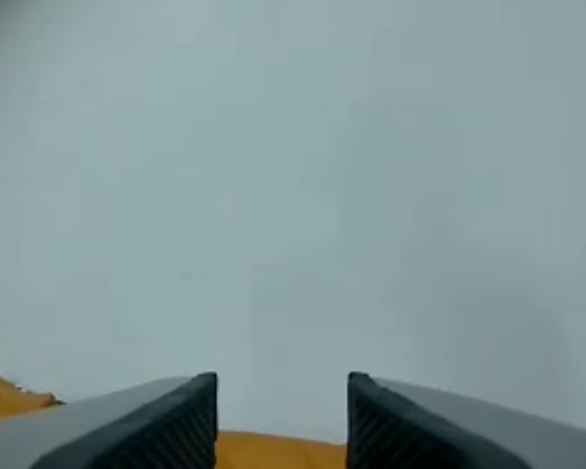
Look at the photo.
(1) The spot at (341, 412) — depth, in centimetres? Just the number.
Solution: 55.9
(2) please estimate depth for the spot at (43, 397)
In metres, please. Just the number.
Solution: 0.650
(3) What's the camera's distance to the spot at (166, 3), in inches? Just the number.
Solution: 28.7
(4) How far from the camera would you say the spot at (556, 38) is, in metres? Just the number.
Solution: 0.445
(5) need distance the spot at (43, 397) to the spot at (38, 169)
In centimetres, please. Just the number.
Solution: 64.9
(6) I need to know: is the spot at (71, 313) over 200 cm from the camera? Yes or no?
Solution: No.
